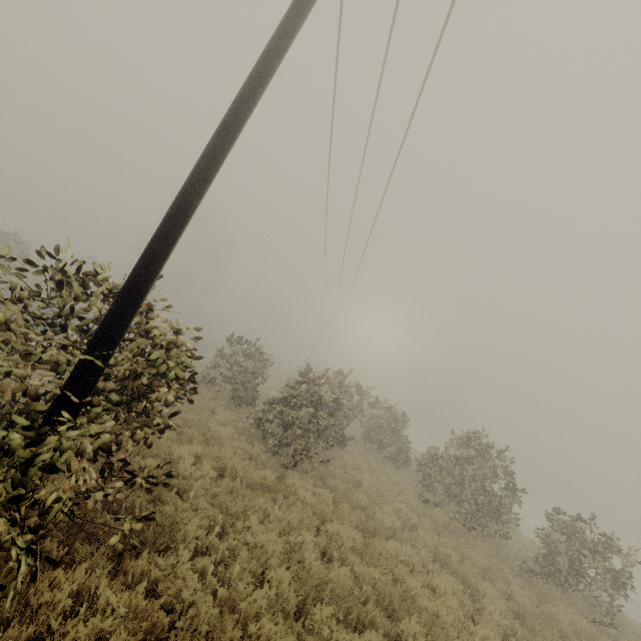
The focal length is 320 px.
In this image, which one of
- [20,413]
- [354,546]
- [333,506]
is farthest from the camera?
[333,506]

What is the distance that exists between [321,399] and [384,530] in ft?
13.1

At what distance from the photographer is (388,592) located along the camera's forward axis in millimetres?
5707

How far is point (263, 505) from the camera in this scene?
7.08 m

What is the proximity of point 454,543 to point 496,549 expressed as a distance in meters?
2.97

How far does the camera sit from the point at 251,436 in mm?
11289

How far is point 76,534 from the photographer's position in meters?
4.38

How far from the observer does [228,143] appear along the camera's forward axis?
382cm

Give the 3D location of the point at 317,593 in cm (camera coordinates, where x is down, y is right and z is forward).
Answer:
(440, -4, 517)

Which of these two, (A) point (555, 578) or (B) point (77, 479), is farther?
(A) point (555, 578)

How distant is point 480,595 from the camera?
805 cm

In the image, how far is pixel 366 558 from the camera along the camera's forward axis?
22.1 feet

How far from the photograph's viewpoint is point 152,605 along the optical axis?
12.3 ft

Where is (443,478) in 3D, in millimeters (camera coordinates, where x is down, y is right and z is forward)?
(6225, 4842, 12648)

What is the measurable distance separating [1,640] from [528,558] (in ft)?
47.5

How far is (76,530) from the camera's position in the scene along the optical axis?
14.1 ft

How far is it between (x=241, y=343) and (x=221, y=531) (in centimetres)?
926

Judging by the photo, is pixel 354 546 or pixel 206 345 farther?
pixel 206 345

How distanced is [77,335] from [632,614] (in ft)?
69.9

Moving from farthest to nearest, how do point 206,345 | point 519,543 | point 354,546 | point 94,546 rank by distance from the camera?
point 206,345 > point 519,543 > point 354,546 > point 94,546

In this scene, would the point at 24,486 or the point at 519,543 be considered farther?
the point at 519,543

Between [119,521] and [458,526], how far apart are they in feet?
36.3
